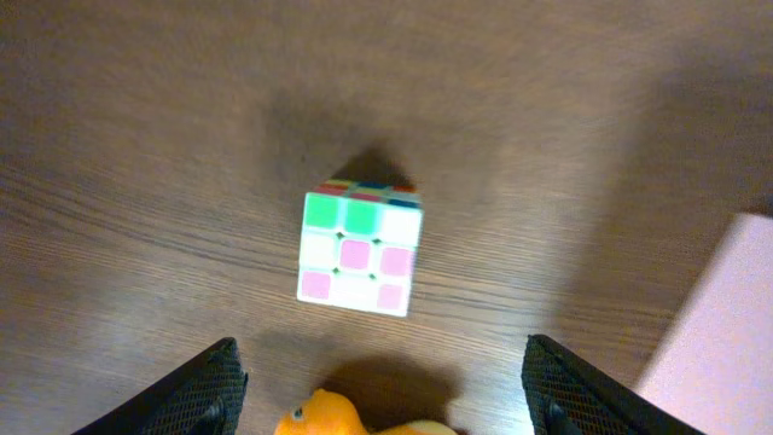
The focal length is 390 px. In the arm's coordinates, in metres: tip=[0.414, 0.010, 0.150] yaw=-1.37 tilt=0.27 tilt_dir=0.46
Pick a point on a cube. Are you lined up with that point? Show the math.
Cube: at (360, 233)
Going straight down, the gripper lands at: (400, 250)
Offset right in the picture ~ -0.020 m
Offset up in the picture ~ 0.007 m
Picture right, in the arm's axes = (cos(yaw), sin(yaw)) = (cos(-1.37), sin(-1.37)) = (0.199, -0.980)
Picture up, in the arm's axes = (-sin(yaw), cos(yaw)) = (0.980, 0.199)
Move = offset right * picture right + offset up * picture up = -0.020 * (0.199, -0.980) + 0.007 * (0.980, 0.199) = (0.003, 0.021) m
Goal = tip + move = (0.414, 0.010) + (0.003, 0.021) = (0.417, 0.031) m
Distance to move = sqrt(0.003**2 + 0.021**2) = 0.021 m
Lined up (within 0.02 m)? 0.021 >= 0.02, so no
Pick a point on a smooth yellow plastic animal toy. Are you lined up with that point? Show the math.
Smooth yellow plastic animal toy: at (326, 416)
Going straight down, the gripper lands at: (400, 250)
Offset right in the picture ~ -0.046 m
Offset up in the picture ~ -0.115 m
Picture right, in the arm's axes = (cos(yaw), sin(yaw)) = (cos(-1.37), sin(-1.37)) = (0.199, -0.980)
Picture up, in the arm's axes = (-sin(yaw), cos(yaw)) = (0.980, 0.199)
Move = offset right * picture right + offset up * picture up = -0.046 * (0.199, -0.980) + (-0.115) * (0.980, 0.199) = (-0.122, 0.022) m
Goal = tip + move = (0.414, 0.010) + (-0.122, 0.022) = (0.292, 0.032) m
Distance to move = sqrt((-0.122)**2 + 0.022**2) = 0.124 m
Lined up (within 0.02 m)? 0.124 >= 0.02, so no
